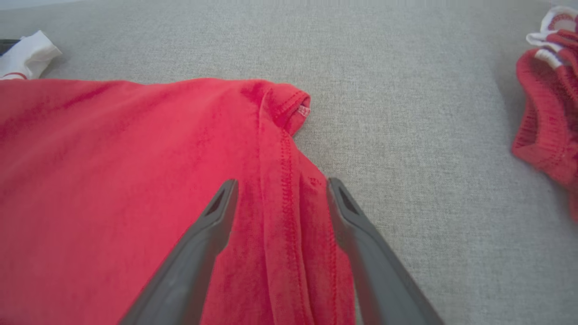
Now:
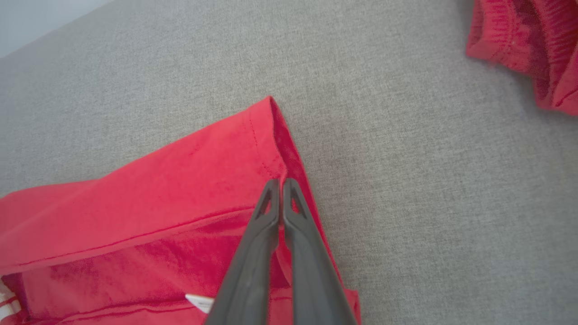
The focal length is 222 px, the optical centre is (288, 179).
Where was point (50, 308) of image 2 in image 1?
out of view
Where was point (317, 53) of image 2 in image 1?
[370, 109]
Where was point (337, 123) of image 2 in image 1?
[382, 184]
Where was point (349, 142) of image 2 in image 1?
[391, 209]
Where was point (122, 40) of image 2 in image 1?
[164, 33]
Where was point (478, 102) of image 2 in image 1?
[520, 201]
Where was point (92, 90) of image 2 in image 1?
[115, 71]
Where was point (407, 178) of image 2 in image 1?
[446, 264]
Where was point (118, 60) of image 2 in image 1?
[155, 50]
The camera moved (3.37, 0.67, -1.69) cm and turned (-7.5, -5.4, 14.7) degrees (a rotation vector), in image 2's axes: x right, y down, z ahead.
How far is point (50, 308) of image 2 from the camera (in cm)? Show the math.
In image 1: out of view, so can't triangulate
Estimated depth ≈ 15.7 cm
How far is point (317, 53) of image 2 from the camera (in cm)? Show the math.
In image 1: (370, 109)
Lens distortion: small
Without the rotation = (370, 109) rotated by (7.5, 5.4, -14.7) degrees = (373, 49)
Shift in x = 373 − 317 = 56 px
Pixels from centre = 373 − 288 = 85 px
Depth = (focal length × move right − pixels from centre × move ahead) / shift = (222 × 3.37 − 85 × (-1.69)) / 56 = (748.14 − (-143.65)) / 56 = 891.79 / 56 = 15.9 cm
